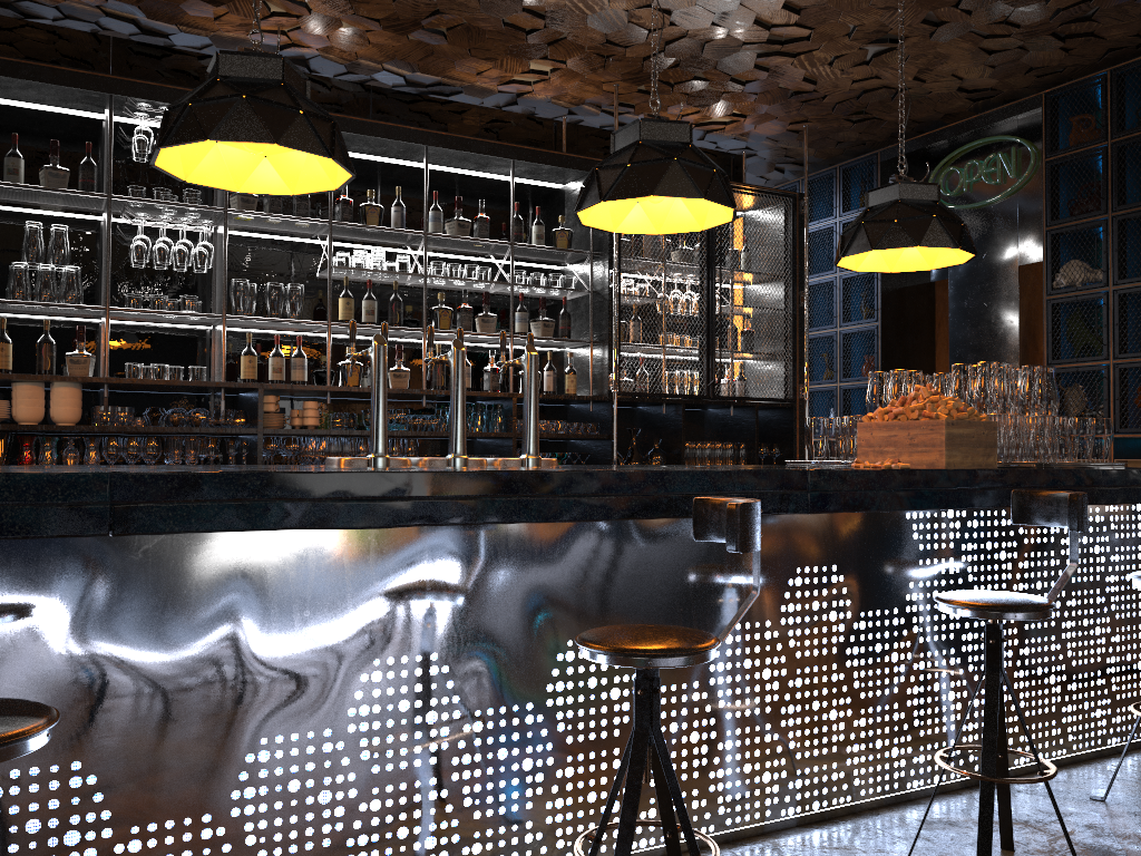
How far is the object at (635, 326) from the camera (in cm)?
670.9
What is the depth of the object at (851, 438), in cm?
417.0
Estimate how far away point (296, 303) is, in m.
5.49
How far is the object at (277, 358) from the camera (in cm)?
557.6
